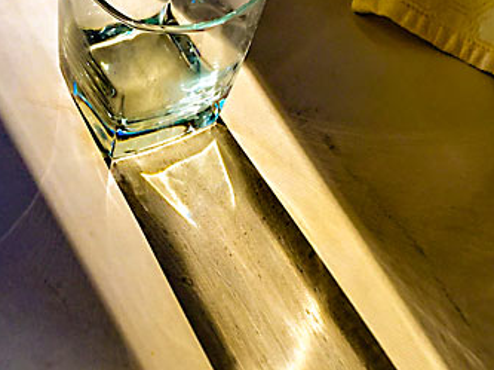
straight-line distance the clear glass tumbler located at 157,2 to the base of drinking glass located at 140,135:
6.0 cm
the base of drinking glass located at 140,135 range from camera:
57.5 cm
